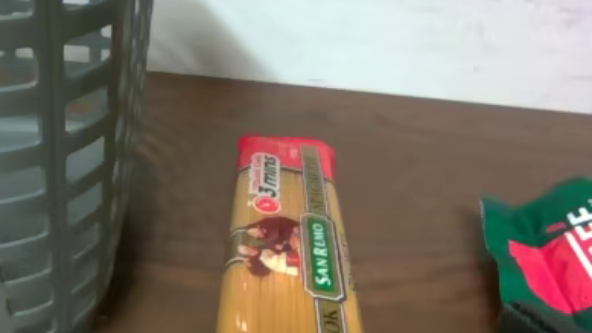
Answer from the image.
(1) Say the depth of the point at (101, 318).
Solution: 28.6 centimetres
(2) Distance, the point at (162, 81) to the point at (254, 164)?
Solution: 24.5 centimetres
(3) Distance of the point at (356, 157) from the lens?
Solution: 49.9 centimetres
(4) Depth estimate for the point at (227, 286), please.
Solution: 29.7 centimetres
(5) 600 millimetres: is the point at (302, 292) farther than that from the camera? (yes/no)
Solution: No
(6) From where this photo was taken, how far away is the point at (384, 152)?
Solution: 51.6 centimetres
